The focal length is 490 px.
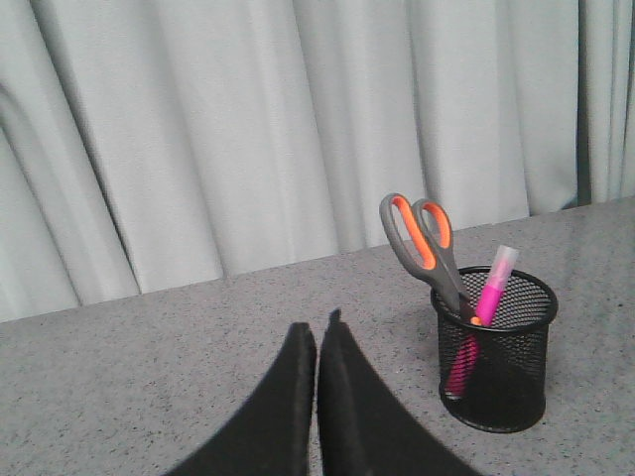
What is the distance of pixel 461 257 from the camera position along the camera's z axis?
0.630 metres

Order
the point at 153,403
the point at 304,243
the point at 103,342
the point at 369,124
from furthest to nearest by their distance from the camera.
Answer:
1. the point at 304,243
2. the point at 369,124
3. the point at 103,342
4. the point at 153,403

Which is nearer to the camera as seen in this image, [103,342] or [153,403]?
[153,403]

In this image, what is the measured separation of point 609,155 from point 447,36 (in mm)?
317

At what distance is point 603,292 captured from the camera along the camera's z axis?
526mm

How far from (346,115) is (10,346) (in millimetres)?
472

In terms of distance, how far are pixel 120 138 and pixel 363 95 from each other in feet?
0.926

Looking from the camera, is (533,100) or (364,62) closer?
(364,62)

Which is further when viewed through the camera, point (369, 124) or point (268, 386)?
point (369, 124)

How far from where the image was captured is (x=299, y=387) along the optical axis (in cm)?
8.2

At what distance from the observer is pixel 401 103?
62.2cm

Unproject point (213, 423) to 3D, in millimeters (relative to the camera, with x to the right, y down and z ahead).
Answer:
(-88, 174, 416)

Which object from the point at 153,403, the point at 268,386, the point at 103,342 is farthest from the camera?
the point at 103,342

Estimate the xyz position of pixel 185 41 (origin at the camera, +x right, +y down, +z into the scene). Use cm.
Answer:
(-15.3, -20.3, 56.5)

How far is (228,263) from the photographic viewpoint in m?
0.668

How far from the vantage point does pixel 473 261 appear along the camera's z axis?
616 millimetres

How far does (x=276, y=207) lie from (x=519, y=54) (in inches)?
15.09

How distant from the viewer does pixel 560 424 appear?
0.375 m

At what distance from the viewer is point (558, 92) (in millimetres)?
686

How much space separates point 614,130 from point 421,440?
0.767 m

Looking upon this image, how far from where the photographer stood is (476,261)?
2.018 ft

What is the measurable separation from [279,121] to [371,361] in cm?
28.5

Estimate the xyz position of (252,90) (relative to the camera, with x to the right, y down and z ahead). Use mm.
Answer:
(-78, -151, 579)
